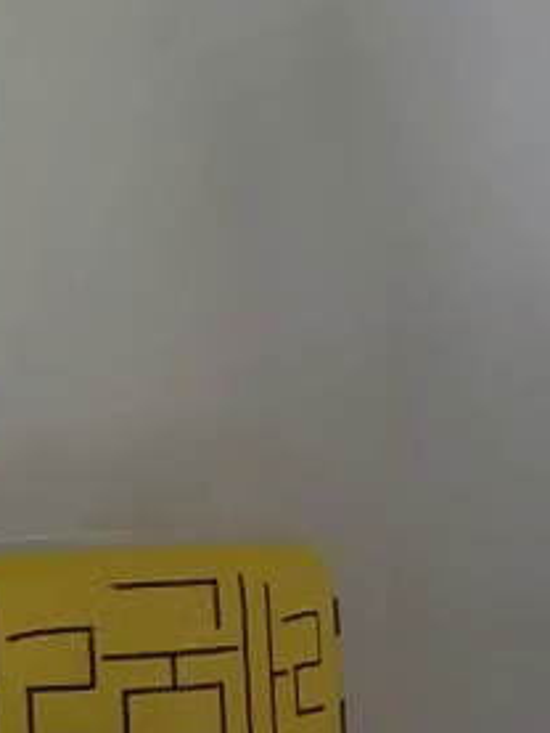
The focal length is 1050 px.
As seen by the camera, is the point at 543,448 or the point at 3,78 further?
the point at 3,78

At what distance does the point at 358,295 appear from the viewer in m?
0.184

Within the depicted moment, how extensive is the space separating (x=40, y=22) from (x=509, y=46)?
0.279 ft

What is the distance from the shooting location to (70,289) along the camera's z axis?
0.621ft

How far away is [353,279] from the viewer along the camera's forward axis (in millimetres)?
184

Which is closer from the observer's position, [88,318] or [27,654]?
[27,654]

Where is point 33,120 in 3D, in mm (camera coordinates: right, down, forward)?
(-45, -46, 196)

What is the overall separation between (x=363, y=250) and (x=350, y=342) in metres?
0.016

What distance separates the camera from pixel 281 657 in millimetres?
123

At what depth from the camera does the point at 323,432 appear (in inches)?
7.07

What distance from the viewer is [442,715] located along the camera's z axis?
16.8 centimetres

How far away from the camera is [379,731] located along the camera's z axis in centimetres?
16.9

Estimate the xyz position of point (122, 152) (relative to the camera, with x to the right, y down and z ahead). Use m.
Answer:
(-0.028, -0.039, 0.193)

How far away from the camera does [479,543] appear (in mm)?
173

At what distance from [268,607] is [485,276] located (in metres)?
0.082

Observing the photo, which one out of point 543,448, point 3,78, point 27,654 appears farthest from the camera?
point 3,78

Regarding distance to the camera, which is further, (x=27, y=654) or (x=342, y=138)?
(x=342, y=138)

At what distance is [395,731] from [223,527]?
0.145ft

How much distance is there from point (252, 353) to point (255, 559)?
0.212 ft

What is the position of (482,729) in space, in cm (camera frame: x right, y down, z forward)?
(3.4, 5.9, 16.7)

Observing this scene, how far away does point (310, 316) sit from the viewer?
0.603 feet

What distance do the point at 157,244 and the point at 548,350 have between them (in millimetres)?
70

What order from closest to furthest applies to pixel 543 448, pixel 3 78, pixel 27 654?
pixel 27 654 < pixel 543 448 < pixel 3 78
